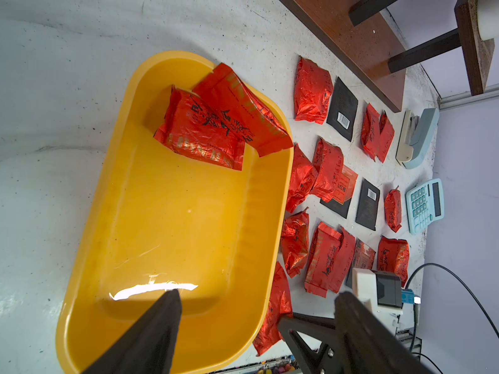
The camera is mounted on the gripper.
I'd like to know the width of the red foil sachet near x=191, y=131. Report lengths in inches. Answer: Edge to edge, the red foil sachet near x=191, y=131 spans 2.1 in.
depth of the red foil sachet near x=191, y=131
Report lengths in inches. Answer: The z-distance from the camera to the red foil sachet near x=191, y=131 is 8.3 in.
How long does the red foil sachet near x=191, y=131 measure from end to end, in inches? Answer: The physical length of the red foil sachet near x=191, y=131 comes to roughly 3.5 in.
